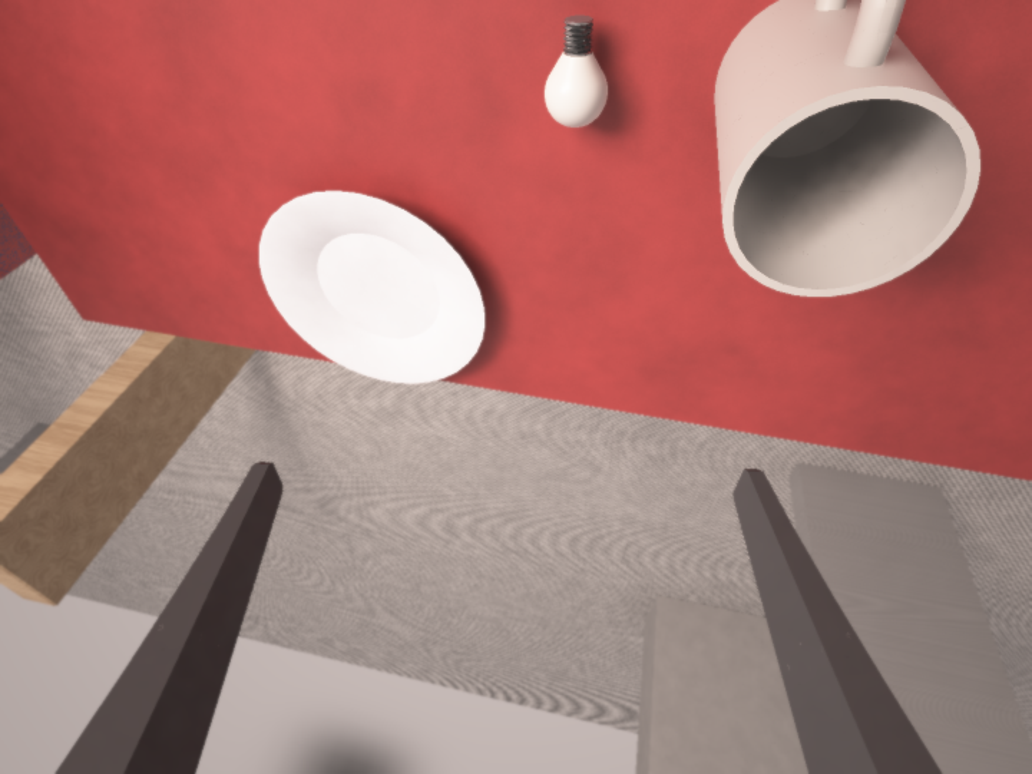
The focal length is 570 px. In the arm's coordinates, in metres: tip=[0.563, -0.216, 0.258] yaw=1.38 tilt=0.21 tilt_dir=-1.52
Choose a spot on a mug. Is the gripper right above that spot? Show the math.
Mug: pixel (840, 162)
Spot straight below the gripper: (612, 91)
Error right in the image ≈ 0.097 m
Error up in the image ≈ -0.011 m
Image right, in the arm's axes = (cos(yaw), sin(yaw)) = (cos(1.38), sin(1.38)) = (0.190, 0.982)
Image up, in the arm's axes = (-sin(yaw), cos(yaw)) = (-0.982, 0.190)
Move = error right × image right + error up × image up = 0.097 × (0.190, 0.982) + (-0.011) × (-0.982, 0.190) = (0.029, 0.093) m
Goal = tip + move = (0.563, -0.216) + (0.029, 0.093) = (0.592, -0.123) m
Distance to move = √(0.029² + 0.093²) = 0.097 m
Lined up (within 0.02 m)? 0.097 ≥ 0.02, so no
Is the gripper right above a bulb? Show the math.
Bulb: pixel (576, 78)
Spot straight below the gripper: (612, 91)
Error right in the image ≈ -0.014 m
Error up in the image ≈ 0.011 m
Image right, in the arm's axes = (cos(yaw), sin(yaw)) = (cos(1.38), sin(1.38)) = (0.190, 0.982)
Image up, in the arm's axes = (-sin(yaw), cos(yaw)) = (-0.982, 0.190)
Move = error right × image right + error up × image up = -0.014 × (0.190, 0.982) + 0.011 × (-0.982, 0.190) = (-0.013, -0.012) m
Goal = tip + move = (0.563, -0.216) + (-0.013, -0.012) = (0.550, -0.228) m
Distance to move = √((-0.013)² + (-0.012)²) = 0.018 m
Lined up (within 0.02 m)? 0.018 < 0.02, so yes
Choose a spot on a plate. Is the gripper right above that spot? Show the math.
Plate: pixel (371, 287)
Spot straight below the gripper: (612, 91)
Error right in the image ≈ -0.135 m
Error up in the image ≈ -0.129 m
Image right, in the arm's axes = (cos(yaw), sin(yaw)) = (cos(1.38), sin(1.38)) = (0.190, 0.982)
Image up, in the arm's axes = (-sin(yaw), cos(yaw)) = (-0.982, 0.190)
Move = error right × image right + error up × image up = -0.135 × (0.190, 0.982) + (-0.129) × (-0.982, 0.190) = (0.101, -0.157) m
Goal = tip + move = (0.563, -0.216) + (0.101, -0.157) = (0.664, -0.373) m
Distance to move = √(0.101² + (-0.157)²) = 0.187 m
Lined up (within 0.02 m)? 0.187 ≥ 0.02, so no
